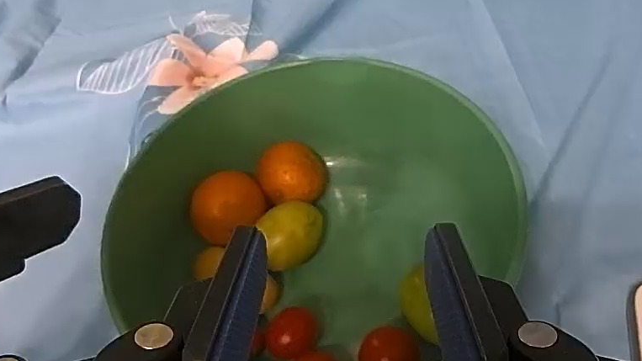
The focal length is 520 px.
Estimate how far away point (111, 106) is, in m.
0.397
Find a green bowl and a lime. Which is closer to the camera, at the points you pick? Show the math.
Green bowl: pixel (411, 156), depth ~ 30.4 cm
Lime: pixel (294, 227), depth ~ 27.5 cm
Comparison: 27.5 < 30.4
Closer: lime
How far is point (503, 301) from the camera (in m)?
0.090
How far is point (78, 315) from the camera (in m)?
0.273
